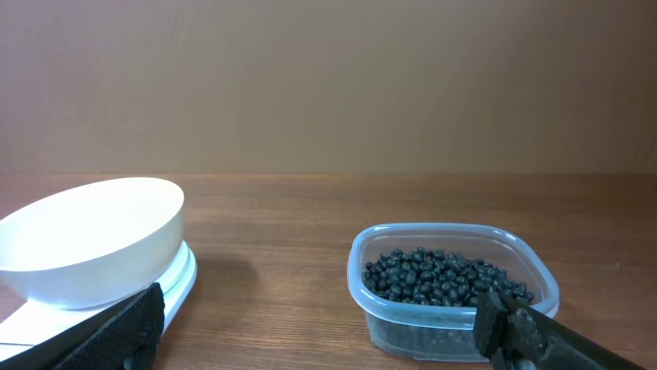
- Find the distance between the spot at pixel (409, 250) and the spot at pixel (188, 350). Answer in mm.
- Roughly 227 millimeters.
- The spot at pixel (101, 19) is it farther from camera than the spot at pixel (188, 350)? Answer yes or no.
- Yes.
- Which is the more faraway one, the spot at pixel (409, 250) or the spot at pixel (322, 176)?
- The farther one is the spot at pixel (322, 176).
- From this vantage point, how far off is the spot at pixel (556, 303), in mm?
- The depth is 240 millimeters.
